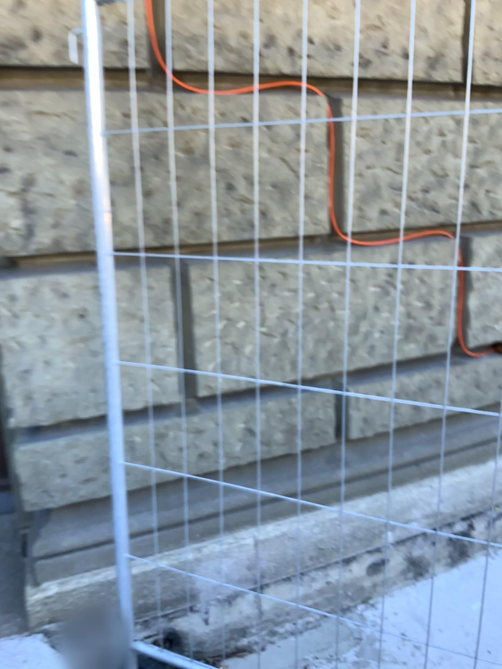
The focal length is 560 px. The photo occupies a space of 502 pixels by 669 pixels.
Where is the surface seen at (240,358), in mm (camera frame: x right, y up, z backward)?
(-38, -85, -1878)

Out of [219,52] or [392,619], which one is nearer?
[219,52]

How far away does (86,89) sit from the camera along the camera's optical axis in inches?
55.0

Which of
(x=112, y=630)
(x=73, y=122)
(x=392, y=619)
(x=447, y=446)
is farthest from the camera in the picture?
(x=447, y=446)

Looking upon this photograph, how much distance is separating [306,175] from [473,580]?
1777 millimetres

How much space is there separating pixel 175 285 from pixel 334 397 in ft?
2.54

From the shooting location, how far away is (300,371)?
2.02m

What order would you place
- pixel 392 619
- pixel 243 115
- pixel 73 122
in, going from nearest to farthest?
pixel 73 122, pixel 243 115, pixel 392 619

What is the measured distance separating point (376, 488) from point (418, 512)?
222 mm

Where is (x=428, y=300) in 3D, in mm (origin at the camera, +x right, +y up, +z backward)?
(693, 125, -2209)

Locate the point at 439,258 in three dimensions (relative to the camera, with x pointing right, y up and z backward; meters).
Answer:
(0.72, 0.29, -2.18)

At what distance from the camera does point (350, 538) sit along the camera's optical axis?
7.02 ft

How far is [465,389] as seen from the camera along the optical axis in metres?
2.38

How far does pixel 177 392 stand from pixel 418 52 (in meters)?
1.46

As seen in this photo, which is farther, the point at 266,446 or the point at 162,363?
the point at 266,446

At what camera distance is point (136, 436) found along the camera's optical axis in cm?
184

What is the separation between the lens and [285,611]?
2.08 metres

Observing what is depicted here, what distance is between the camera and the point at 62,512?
1860mm

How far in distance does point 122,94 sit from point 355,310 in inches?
42.0

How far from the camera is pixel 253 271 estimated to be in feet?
6.07

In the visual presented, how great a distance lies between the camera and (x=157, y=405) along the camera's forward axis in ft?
5.98

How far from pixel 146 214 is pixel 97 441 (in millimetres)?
734
